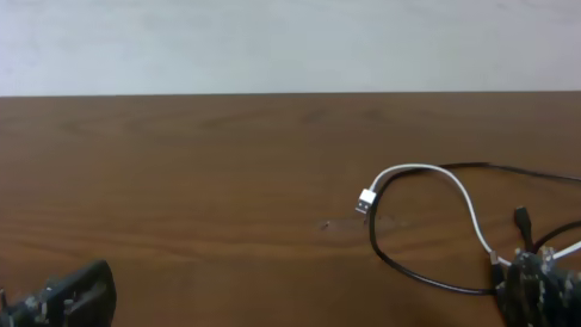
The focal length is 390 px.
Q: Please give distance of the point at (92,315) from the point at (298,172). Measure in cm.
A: 34.9 cm
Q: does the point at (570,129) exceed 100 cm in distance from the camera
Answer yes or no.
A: no
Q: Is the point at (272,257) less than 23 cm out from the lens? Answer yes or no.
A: no
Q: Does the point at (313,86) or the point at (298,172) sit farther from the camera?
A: the point at (313,86)
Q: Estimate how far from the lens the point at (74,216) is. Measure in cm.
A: 37.9 cm
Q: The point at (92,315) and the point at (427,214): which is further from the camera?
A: the point at (427,214)
